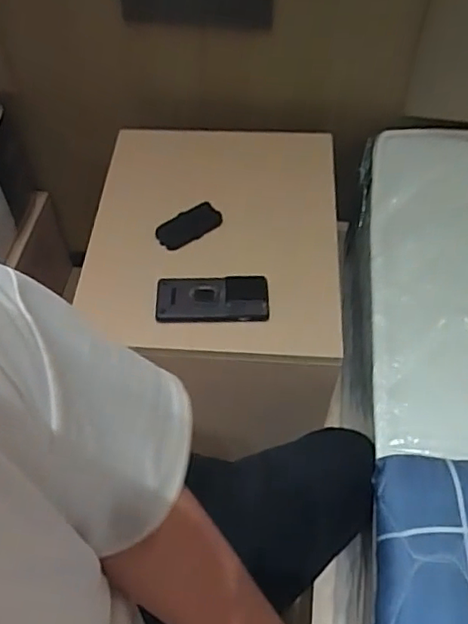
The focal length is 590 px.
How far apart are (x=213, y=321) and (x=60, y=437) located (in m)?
0.612

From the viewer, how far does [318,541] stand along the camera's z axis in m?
0.747

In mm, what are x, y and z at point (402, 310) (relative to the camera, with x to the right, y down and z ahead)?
(251, 2, 918)

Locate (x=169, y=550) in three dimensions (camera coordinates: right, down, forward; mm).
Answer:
(-50, 182, 437)

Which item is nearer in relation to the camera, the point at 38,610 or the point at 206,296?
the point at 38,610

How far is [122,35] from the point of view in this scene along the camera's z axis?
48.66 inches

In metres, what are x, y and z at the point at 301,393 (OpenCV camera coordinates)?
(0.101, 0.129, 0.922)

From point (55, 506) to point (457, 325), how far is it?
0.738 m

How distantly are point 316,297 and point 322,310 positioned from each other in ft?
0.089

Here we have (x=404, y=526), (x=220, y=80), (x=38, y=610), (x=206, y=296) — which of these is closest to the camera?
(x=38, y=610)

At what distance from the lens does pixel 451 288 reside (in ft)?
3.081

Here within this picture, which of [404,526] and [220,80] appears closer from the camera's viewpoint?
[404,526]

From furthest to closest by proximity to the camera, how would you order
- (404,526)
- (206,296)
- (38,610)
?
(206,296)
(404,526)
(38,610)

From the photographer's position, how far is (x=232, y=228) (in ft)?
3.347

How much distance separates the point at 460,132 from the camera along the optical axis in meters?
1.148

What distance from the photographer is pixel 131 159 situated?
1.018m

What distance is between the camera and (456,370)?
2.746 feet

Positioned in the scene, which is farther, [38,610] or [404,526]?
[404,526]

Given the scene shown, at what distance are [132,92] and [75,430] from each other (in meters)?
1.180

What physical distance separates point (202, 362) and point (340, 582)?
0.390m

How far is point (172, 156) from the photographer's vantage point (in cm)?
106.8

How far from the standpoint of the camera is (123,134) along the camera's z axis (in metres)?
1.063

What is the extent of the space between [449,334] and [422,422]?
0.156 metres
